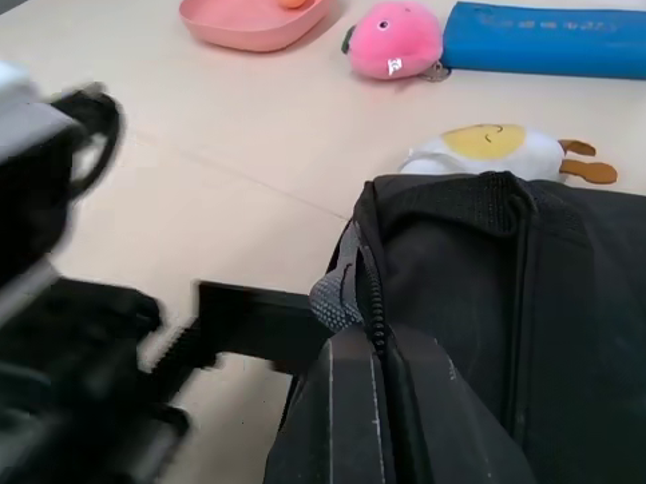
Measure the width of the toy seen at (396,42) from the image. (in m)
0.082 m.

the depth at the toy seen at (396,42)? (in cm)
44.6 cm.

